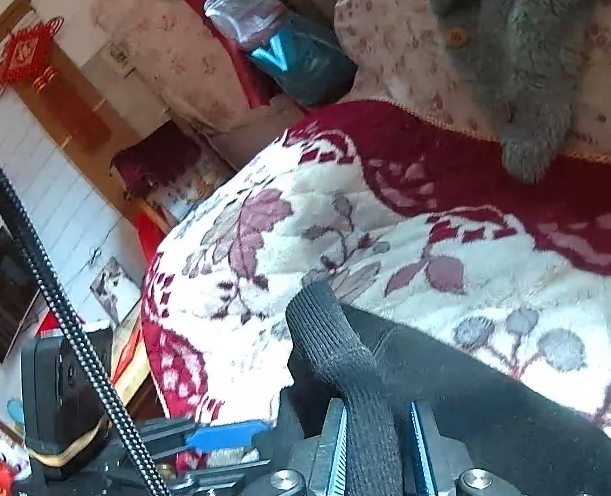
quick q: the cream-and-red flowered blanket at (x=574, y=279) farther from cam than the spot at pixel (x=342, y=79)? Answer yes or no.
No.
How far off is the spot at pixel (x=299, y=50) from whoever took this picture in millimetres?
829
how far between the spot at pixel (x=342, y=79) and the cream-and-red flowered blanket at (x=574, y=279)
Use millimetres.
904
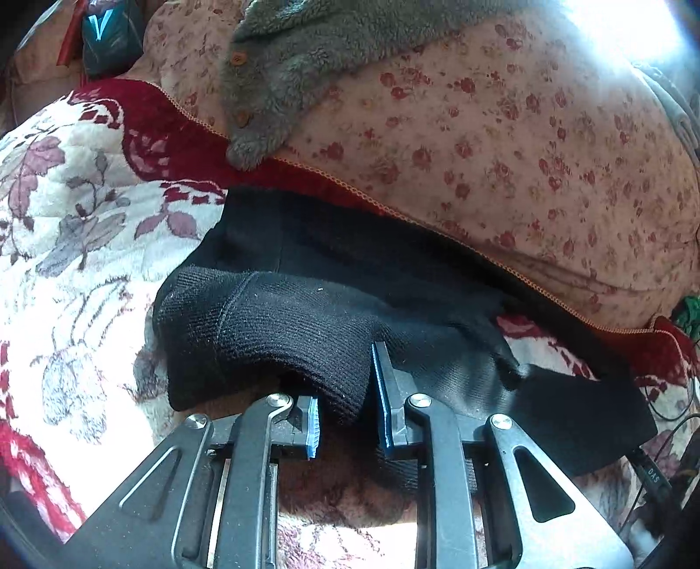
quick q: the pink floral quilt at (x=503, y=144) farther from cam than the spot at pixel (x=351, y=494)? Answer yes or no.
Yes.
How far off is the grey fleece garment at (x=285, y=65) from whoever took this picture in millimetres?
257
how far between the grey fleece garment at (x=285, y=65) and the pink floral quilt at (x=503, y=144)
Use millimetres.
315
